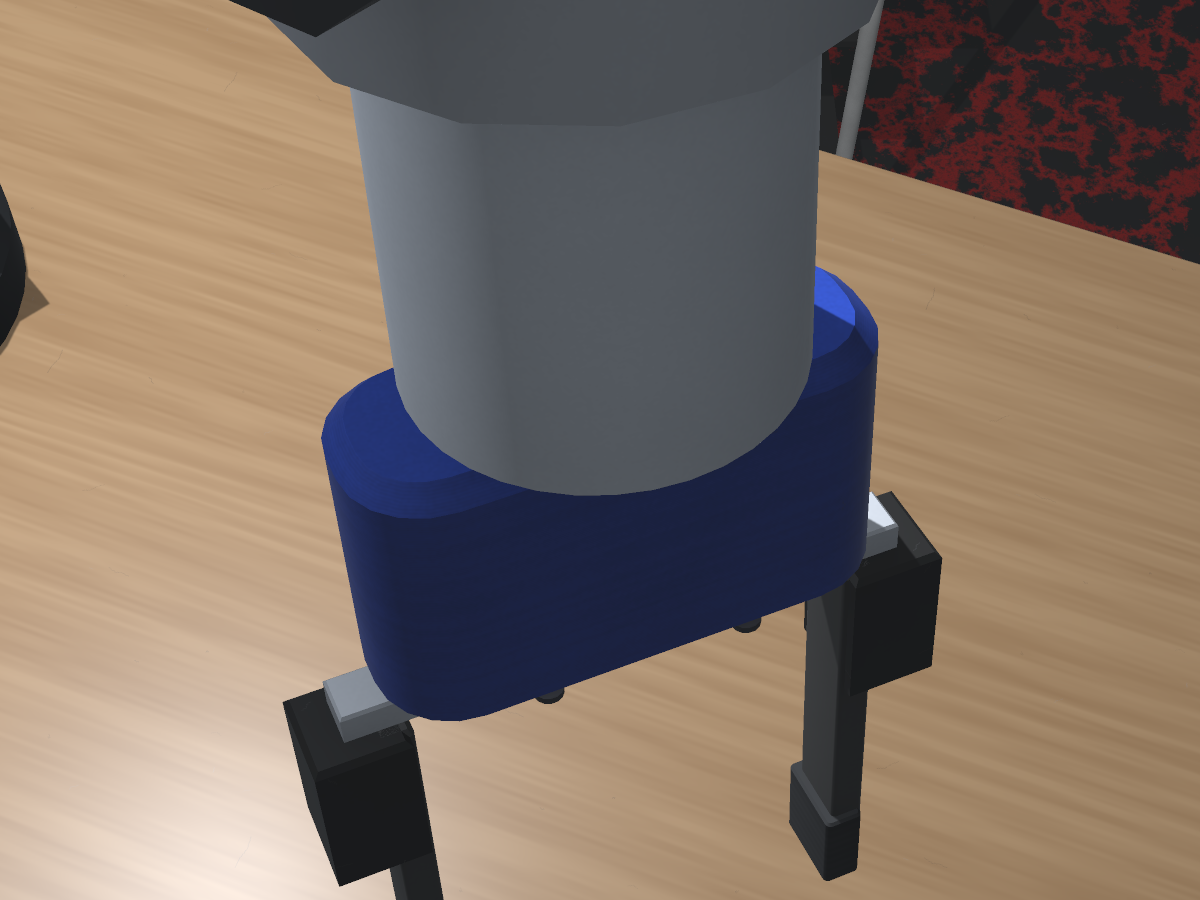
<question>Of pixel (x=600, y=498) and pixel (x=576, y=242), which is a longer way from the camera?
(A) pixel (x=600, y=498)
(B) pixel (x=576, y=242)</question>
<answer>A</answer>
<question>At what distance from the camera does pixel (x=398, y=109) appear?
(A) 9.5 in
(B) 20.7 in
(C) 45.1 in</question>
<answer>A</answer>
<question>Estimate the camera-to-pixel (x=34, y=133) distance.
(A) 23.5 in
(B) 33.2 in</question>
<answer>B</answer>
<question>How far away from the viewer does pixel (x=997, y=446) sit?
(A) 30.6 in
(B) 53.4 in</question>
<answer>A</answer>
